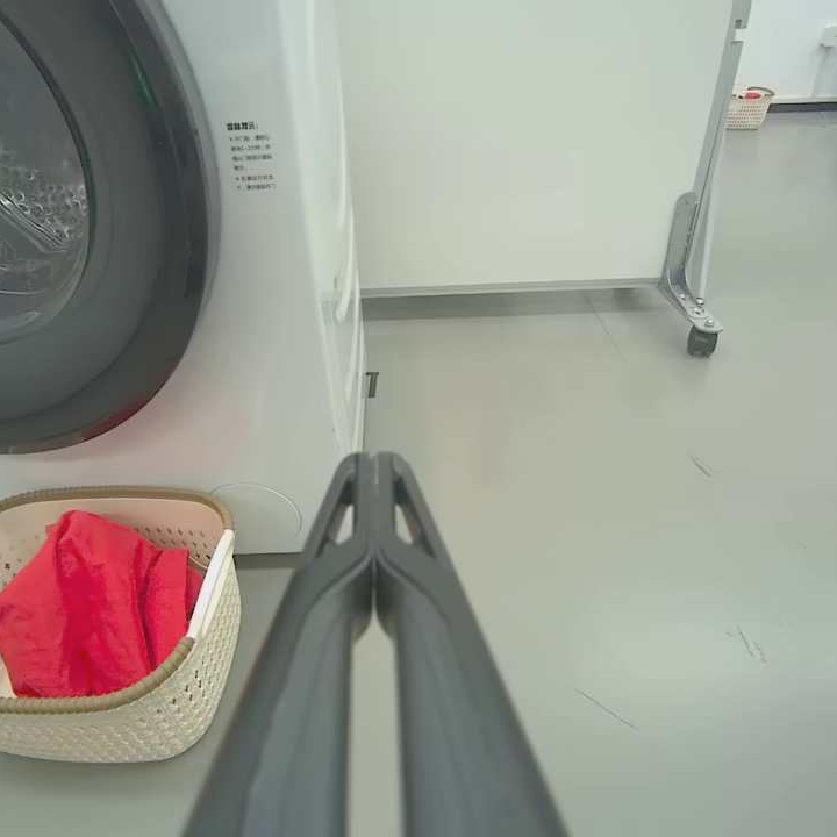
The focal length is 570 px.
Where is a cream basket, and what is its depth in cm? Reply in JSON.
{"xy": [71, 722], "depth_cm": 45.3}
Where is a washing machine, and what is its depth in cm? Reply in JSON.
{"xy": [292, 291], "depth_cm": 47.3}
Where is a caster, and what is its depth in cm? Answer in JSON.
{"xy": [698, 338], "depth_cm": 98.1}
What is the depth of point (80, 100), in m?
0.374
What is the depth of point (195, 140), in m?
0.381
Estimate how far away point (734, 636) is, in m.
0.574
